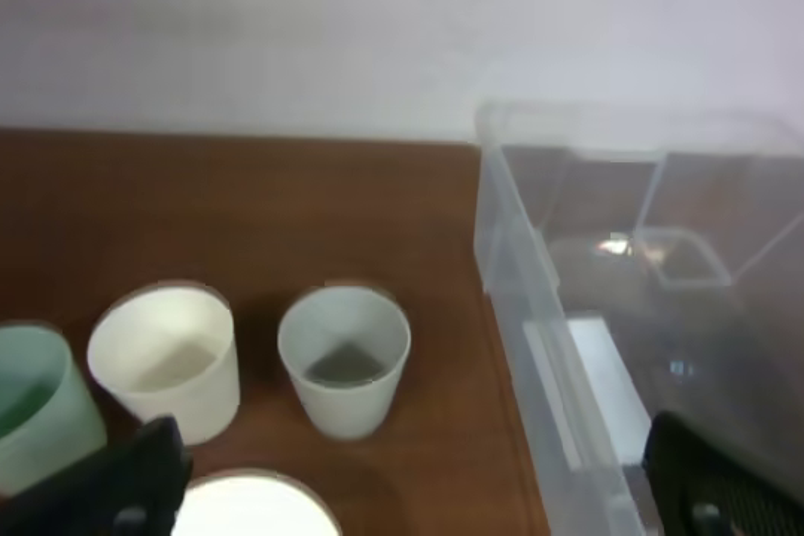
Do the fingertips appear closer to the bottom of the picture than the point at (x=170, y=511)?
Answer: no
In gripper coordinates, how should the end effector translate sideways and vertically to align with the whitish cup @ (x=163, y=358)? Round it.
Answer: left by 7 inches, down by 5 inches
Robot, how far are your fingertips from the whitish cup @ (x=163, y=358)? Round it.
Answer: ~11 inches
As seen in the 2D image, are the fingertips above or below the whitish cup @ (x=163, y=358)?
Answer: below
